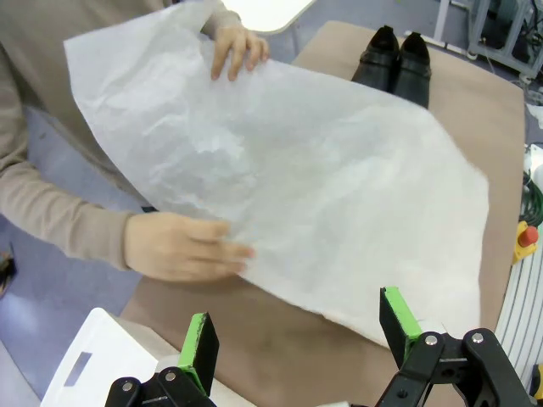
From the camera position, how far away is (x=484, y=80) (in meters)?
0.62

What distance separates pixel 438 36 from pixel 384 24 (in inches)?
17.78

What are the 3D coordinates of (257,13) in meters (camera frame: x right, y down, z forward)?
(-0.045, -0.617, 0.844)

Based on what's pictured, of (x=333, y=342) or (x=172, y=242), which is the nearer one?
(x=172, y=242)

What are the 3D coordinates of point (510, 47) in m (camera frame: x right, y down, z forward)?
(1.746, -1.175, 1.536)

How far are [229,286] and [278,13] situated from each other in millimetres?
816

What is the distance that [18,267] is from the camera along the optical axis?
175.7 cm

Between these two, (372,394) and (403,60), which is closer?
(372,394)

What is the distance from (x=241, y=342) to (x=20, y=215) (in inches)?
15.47

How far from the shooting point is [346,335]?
44.1 centimetres

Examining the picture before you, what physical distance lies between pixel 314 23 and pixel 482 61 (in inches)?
54.38

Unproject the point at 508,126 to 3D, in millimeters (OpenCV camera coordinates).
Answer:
(555, -191, 553)

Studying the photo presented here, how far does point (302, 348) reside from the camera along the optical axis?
44.2cm

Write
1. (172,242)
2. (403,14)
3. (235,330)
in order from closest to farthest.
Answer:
(172,242)
(235,330)
(403,14)

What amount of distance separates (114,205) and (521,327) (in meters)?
2.03

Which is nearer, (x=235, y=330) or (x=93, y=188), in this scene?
(x=235, y=330)

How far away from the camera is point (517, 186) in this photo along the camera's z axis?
49.3 cm

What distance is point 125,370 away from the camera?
0.42 meters

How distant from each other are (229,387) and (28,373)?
6.766 ft

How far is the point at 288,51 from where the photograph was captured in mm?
1989

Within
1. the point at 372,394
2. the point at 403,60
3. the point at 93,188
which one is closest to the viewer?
the point at 372,394

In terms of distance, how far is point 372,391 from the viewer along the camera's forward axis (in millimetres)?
397

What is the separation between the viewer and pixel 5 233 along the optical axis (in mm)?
1915
